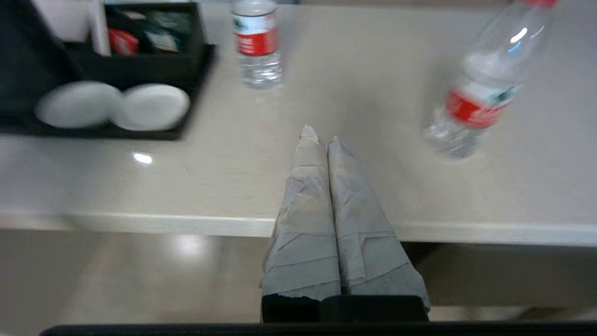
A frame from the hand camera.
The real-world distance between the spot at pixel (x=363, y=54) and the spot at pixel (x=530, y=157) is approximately 0.29 m.
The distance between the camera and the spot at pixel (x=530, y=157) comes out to 0.39 m.
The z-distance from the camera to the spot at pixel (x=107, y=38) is 0.45 m.
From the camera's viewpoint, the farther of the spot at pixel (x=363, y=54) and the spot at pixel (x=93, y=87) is the spot at pixel (x=363, y=54).
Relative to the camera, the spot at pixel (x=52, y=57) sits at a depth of 0.43 m.
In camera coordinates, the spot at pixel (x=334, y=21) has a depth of 0.58 m.
